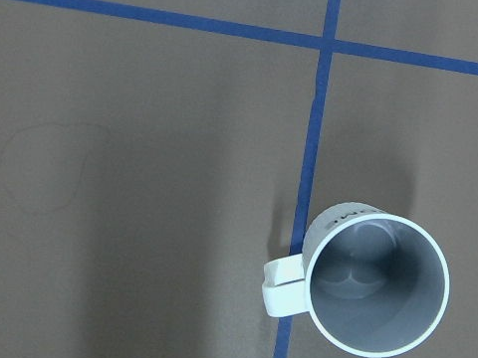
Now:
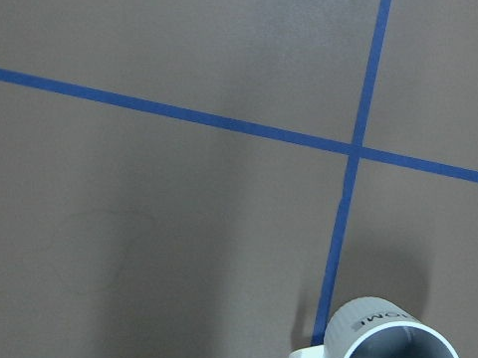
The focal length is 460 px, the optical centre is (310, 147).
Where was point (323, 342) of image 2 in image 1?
[301, 251]
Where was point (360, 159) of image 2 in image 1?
[334, 53]
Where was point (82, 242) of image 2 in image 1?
[34, 158]
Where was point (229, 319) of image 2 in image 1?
[200, 233]
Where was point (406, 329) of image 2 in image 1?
[388, 230]
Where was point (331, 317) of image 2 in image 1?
[309, 225]
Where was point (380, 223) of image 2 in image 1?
[359, 123]
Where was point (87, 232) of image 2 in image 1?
[38, 147]
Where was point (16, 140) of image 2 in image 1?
out of view
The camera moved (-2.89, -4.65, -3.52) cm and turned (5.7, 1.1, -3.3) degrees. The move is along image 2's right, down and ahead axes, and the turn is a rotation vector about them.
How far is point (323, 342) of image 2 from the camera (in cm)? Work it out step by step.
In image 1: (301, 251)
Lens distortion: small
Without the rotation = (301, 251) rotated by (-5.7, -1.1, 3.3) degrees = (284, 299)
Disparity in y = 299 - 342 = -43 px
Pixels from centre = 299 - 147 = 152 px
Depth = (focal length * move down - pixels from centre * move ahead) / disparity = (460 * (-4.65) - 152 * (-3.52)) / (-43) = (-2139 - (-535.04)) / (-43) = -1603.96 / (-43) = 37.3 cm
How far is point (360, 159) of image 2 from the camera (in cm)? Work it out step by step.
In image 1: (334, 53)
Lens distortion: small
Without the rotation = (334, 53) rotated by (-5.7, -1.1, 3.3) degrees = (329, 101)
Disparity in y = 101 - 159 = -58 px
Pixels from centre = 101 - 147 = -46 px
Depth = (focal length * move down - pixels from centre * move ahead) / disparity = (460 * (-4.65) - (-46) * (-3.52)) / (-58) = (-2139 - 161.92) / (-58) = -2300.92 / (-58) = 39.7 cm
